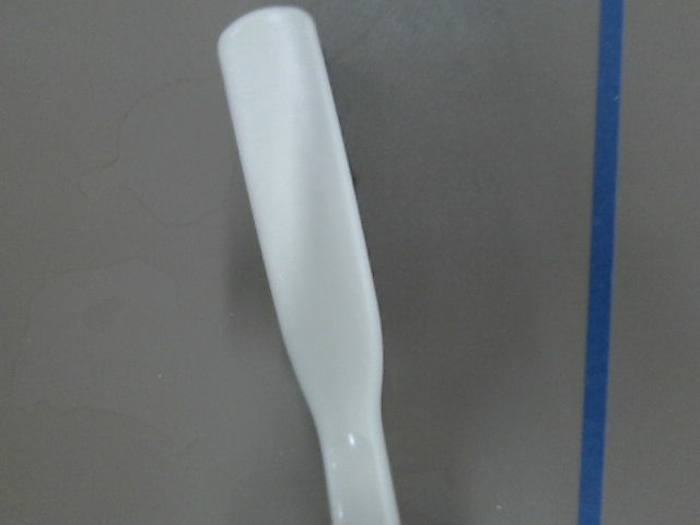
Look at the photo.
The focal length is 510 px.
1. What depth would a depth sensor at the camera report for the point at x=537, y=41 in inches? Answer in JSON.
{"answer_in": 8.9}
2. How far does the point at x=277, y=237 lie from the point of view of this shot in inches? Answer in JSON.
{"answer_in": 7.5}
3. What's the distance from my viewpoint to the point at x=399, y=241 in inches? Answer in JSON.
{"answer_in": 9.2}
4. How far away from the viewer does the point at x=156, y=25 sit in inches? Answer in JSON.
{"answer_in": 9.5}
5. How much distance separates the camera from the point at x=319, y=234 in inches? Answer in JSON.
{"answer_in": 7.5}
